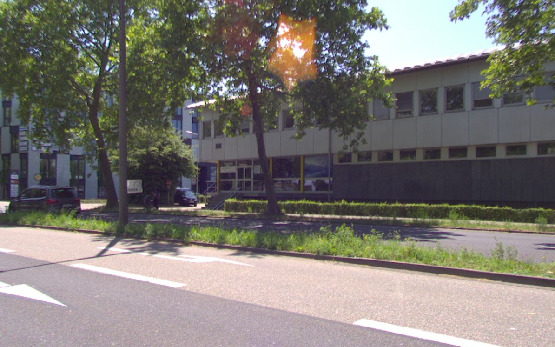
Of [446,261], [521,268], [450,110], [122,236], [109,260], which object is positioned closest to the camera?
[521,268]

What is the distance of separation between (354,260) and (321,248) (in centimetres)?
88

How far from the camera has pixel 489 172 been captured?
1041 inches

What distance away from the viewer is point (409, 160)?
3256cm

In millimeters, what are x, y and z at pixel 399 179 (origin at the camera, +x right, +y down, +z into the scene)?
(7609, 386, 29671)

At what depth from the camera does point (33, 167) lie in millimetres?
61333

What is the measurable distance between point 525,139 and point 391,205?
304 inches

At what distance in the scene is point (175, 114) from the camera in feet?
76.6

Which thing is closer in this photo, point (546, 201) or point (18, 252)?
point (18, 252)

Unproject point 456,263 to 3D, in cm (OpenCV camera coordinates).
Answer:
(313, 153, 832)

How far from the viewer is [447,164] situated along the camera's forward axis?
27798 mm

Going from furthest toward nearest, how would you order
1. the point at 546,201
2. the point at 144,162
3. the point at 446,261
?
the point at 144,162 → the point at 546,201 → the point at 446,261

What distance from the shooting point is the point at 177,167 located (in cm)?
4525

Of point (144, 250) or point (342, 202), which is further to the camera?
point (342, 202)

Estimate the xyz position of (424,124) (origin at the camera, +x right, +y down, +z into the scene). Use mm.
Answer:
(8690, -2793, 28271)

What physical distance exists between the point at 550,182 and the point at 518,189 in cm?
146

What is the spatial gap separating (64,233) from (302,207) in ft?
49.1

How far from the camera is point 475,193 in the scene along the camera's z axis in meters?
26.8

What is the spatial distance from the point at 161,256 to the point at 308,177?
2479 cm

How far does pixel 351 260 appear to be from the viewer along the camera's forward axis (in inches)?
362

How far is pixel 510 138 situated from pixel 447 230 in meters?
12.0

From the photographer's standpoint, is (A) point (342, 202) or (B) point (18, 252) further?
(A) point (342, 202)

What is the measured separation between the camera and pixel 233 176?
40.0 meters
